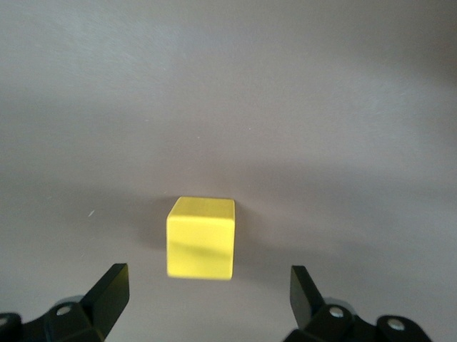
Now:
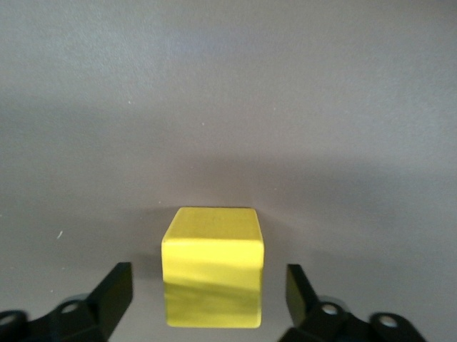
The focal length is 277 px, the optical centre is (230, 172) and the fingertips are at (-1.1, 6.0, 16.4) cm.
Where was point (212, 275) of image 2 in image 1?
[200, 241]
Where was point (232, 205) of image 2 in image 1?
[217, 196]
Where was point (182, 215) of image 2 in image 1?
[181, 202]
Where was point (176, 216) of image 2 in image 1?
[176, 202]
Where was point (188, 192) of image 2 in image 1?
[186, 185]
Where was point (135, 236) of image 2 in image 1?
[146, 217]
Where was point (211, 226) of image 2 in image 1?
[201, 209]
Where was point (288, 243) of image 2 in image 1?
[258, 226]
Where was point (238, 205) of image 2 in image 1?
[221, 196]
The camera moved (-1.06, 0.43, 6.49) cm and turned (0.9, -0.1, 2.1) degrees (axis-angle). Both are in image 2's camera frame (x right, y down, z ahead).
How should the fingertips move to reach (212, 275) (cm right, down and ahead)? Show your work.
Match in image 1: (200, 241)
Lens distortion: small
Corrected for the turn = (200, 241) rotated by (-0.9, 0.1, -2.1) degrees = (203, 247)
Parallax in y = 247 - 275 = -28 px
Pixels from centre = 247 - 172 = 75 px
Depth = (focal length * move down - pixels from centre * move ahead) / parallax = (277 * 0.43 - 75 * 6.49) / (-28) = (119.11 - 486.75) / (-28) = -367.64 / (-28) = 13.1 cm
Right of the camera = (x - centre x) * depth / focal length = (212 - 230) * 13.1 / 277 = -0.9 cm
Down from the camera = (y - centre y) * depth / focal length = (275 - 172) * 13.1 / 277 = 4.9 cm
From the fingertips = (right, down, depth) - fingertips = (-0.9, 4.9, 13.1) - (-1.1, 6.0, 16.4) = (0.2, -1.1, -3.3) cm
Would closing now pinch that exact spot? maybe
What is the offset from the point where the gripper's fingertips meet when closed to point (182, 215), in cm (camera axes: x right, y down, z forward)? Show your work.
Match in image 1: (181, 202)
Lens distortion: small
Corrected for the turn = (181, 202) rotated by (-0.9, 0.1, -2.1) degrees = (183, 208)
Parallax in y = 208 - 215 = -7 px, too small to triangulate
Depth by eye: about 16.1 cm
Right of the camera = (x - centre x) * depth / focal length = (182 - 230) * 16.1 / 277 = -2.8 cm
Down from the camera = (y - centre y) * depth / focal length = (215 - 172) * 16.1 / 277 = 2.5 cm
From the fingertips = (right, down, depth) - fingertips = (-2.8, 2.5, 16.1) - (-1.1, 6.0, 16.4) = (-1.7, -3.5, -0.3) cm
Would closing now pinch that exact spot? no
